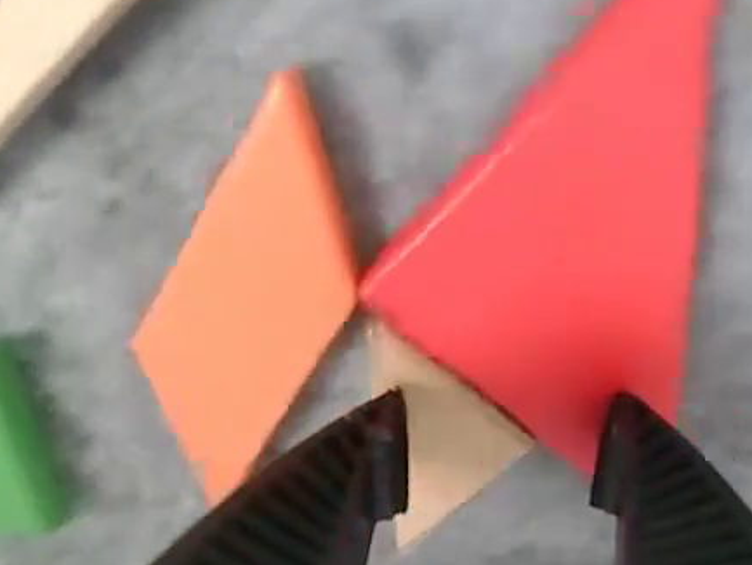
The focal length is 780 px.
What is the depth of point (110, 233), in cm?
11.6
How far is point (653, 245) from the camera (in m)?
0.114
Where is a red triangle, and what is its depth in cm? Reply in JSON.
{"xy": [568, 235], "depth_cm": 11.4}
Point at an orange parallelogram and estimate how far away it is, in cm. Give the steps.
Pixel: (247, 294)
Edges: (183, 249), (339, 332)
Size in the image = √((339 − 183)² + (332 − 249)²) = 177 px
Actual size ≈ 2.6 cm
Depth = focal length × actual size / size in the image = 780 × 2.6 / 177 = 11.5 cm
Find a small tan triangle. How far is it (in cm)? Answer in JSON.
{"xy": [443, 451], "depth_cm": 13.4}
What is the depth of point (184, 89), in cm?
10.6
